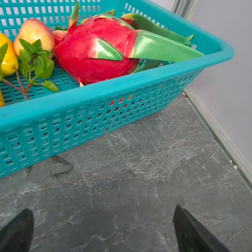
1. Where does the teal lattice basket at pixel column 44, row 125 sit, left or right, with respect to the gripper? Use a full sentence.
Relative to my fingers, the teal lattice basket at pixel column 44, row 125 is on my left.
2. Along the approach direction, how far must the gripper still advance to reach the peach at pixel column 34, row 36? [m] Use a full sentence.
The approach-axis offset between the TCP and the peach at pixel column 34, row 36 is 0.187 m.
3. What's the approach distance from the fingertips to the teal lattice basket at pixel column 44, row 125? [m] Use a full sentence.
Along the gripper's pointing direction, the teal lattice basket at pixel column 44, row 125 lies ahead of the fingertips by 0.046 m.
